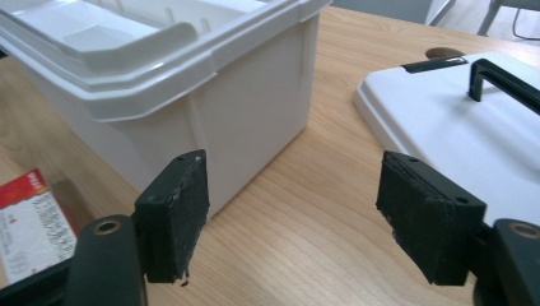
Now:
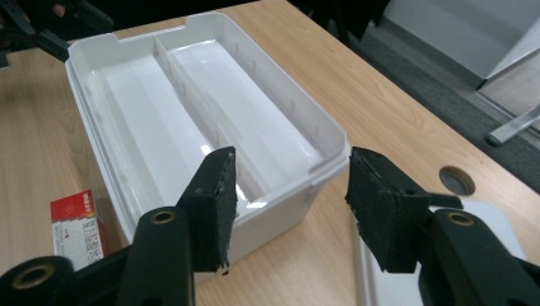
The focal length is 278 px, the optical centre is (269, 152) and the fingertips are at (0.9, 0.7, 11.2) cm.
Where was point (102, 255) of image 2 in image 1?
[67, 224]
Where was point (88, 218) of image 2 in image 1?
[39, 195]
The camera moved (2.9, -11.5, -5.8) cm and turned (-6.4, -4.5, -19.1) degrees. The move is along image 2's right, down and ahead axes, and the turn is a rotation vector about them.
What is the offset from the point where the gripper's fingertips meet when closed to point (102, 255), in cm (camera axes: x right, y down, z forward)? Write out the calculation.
In image 1: (67, 224)
Lens distortion: small
Without the rotation = (67, 224) rotated by (6.4, 4.5, 19.1) degrees = (93, 128)
Parallax in y = 128 - 255 = -127 px
Pixels from centre = 128 - 152 = -24 px
Depth = (focal length * move down - pixels from centre * move ahead) / parallax = (278 * (-11.5) - (-24) * (-5.8)) / (-127) = (-3197 - 139.2) / (-127) = -3336.2 / (-127) = 26.3 cm
Right of the camera ≈ -16.0 cm
Down from the camera ≈ 9.9 cm
From the fingertips = (right, down, depth) - fingertips = (-16.0, 9.9, 26.3) - (0.9, 0.7, 11.2) = (-16.9, 9.2, 15.1) cm
Between the fingers? no
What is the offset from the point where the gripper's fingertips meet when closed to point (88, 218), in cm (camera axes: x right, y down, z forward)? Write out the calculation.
In image 1: (39, 195)
Lens distortion: small
Without the rotation = (39, 195) rotated by (6.4, 4.5, 19.1) degrees = (76, 93)
Parallax in y = 93 - 218 = -125 px
Pixels from centre = 93 - 152 = -59 px
Depth = (focal length * move down - pixels from centre * move ahead) / parallax = (278 * (-11.5) - (-59) * (-5.8)) / (-125) = (-3197 - 342.2) / (-125) = -3539.2 / (-125) = 28.3 cm
Right of the camera ≈ -18.6 cm
Down from the camera ≈ 6.8 cm
From the fingertips = (right, down, depth) - fingertips = (-18.6, 6.8, 28.3) - (0.9, 0.7, 11.2) = (-19.5, 6.1, 17.1) cm
Between the fingers? no
